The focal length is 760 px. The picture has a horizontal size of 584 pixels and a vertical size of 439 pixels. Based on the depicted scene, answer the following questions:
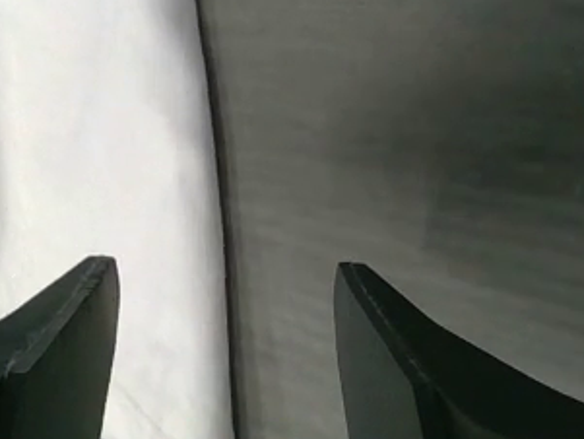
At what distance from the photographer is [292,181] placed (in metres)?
0.174

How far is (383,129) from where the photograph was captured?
6.07 inches

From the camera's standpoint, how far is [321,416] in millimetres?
201

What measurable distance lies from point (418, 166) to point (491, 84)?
0.023 meters

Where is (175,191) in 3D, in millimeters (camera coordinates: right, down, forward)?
(-29, -7, 186)

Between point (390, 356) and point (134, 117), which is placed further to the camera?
point (134, 117)

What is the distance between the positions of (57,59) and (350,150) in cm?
9.1

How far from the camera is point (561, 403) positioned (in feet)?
0.264

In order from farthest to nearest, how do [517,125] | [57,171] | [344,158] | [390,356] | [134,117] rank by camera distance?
[57,171] → [134,117] → [344,158] → [517,125] → [390,356]

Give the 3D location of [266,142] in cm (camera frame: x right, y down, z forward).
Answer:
(-0.6, -1.8, 17.4)

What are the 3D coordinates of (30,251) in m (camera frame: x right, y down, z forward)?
(-0.085, 0.010, 0.242)

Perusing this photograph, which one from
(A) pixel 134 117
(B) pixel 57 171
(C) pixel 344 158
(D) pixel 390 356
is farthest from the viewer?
(B) pixel 57 171

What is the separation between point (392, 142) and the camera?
154mm

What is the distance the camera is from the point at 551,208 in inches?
5.54

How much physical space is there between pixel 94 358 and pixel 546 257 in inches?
3.30

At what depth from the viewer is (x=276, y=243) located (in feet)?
0.606

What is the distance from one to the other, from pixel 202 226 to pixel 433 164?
0.064 metres

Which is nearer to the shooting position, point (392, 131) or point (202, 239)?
point (392, 131)

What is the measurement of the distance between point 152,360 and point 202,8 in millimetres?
103

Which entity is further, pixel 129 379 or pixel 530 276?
pixel 129 379

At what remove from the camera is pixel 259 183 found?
0.180m

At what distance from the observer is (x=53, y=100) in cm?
21.0

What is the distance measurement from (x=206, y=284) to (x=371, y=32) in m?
0.081
